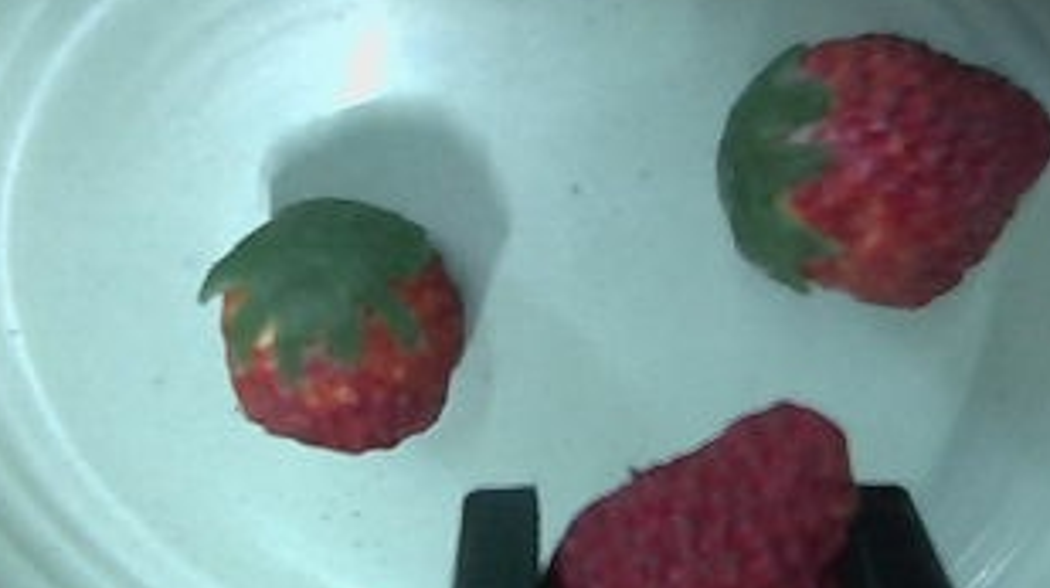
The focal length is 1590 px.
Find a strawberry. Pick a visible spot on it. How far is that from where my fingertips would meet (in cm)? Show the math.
Where the fingertips would meet: at (692, 575), depth ≈ 15.9 cm
Strawberry: at (878, 158), depth ≈ 17.0 cm
Forward = object depth - fingertip depth = 17.0 - 15.9 = 1.1 cm
Right of the fingertips ≈ 2.1 cm
Down from the fingertips ≈ -4.2 cm
Total distance = sqrt(forward^2 + right^2 + down^2) = sqrt(1.1^2 + 2.1^2 + (-4.2)^2) = 4.8 cm
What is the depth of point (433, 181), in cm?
20.5
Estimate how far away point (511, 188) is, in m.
0.205
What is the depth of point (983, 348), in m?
0.209
